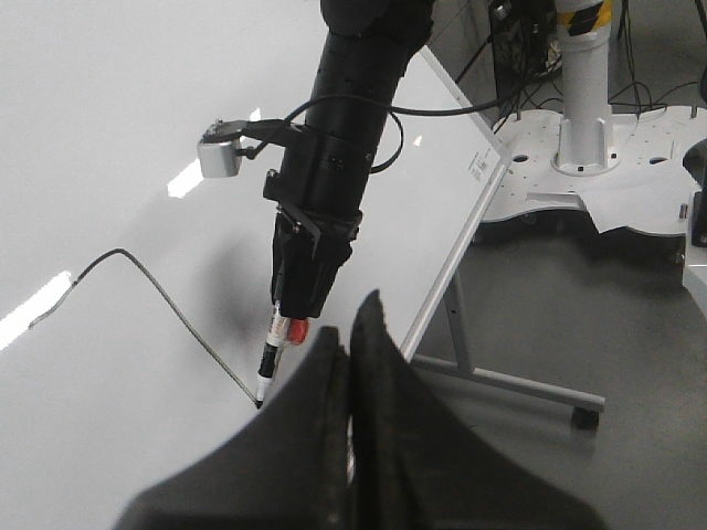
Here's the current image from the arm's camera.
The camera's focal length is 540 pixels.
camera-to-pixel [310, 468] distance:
6.7 centimeters
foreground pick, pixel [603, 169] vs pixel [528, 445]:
pixel [528, 445]
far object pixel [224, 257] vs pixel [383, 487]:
pixel [224, 257]
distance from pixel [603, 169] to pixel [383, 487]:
222.3 centimeters
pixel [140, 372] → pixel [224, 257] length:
11.3 centimeters
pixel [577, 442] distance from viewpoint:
127.3 centimeters
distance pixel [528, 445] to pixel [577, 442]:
10.9 centimeters
